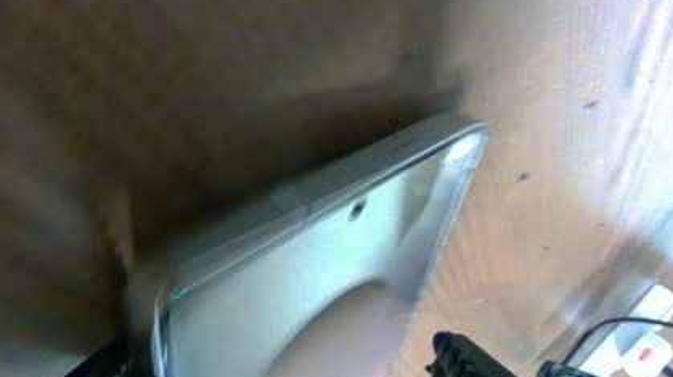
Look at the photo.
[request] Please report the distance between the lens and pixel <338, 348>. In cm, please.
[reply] The range from the camera to pixel <338, 348> is 13.4 cm.
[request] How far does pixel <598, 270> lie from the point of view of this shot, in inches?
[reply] Pixel <598, 270> lies at roughly 14.3 in from the camera.
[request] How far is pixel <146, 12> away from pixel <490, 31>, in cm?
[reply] The 3D distance between pixel <146, 12> and pixel <490, 31> comes to 7.8 cm.
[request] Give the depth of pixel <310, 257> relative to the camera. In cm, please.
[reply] The camera sees pixel <310, 257> at a depth of 9.5 cm.
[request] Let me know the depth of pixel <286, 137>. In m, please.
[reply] The distance between the lens and pixel <286, 137> is 0.092 m.
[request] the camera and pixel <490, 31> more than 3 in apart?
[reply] yep
